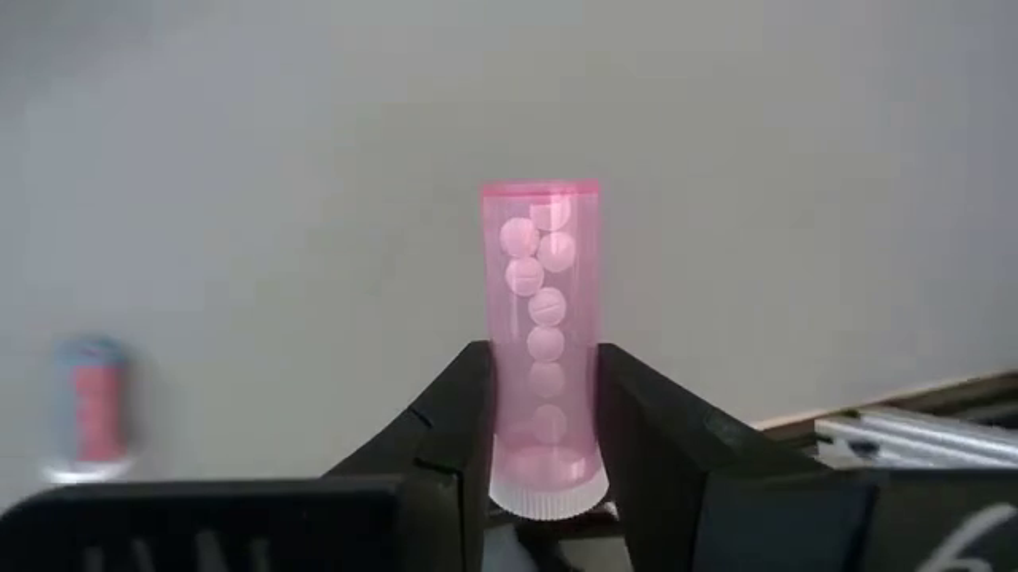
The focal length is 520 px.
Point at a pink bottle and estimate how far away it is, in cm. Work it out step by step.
Location: (543, 223)
Opposite edges: (540, 182), (549, 518)
Apparent size = √((549 - 540)² + (518 - 182)²) = 336 px
Actual size ≈ 6.3 cm
Depth = focal length × actual size / apparent size = 520 × 6.3 / 336 = 9.8 cm
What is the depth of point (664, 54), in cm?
17.8
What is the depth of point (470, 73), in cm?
18.3
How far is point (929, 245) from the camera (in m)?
0.194
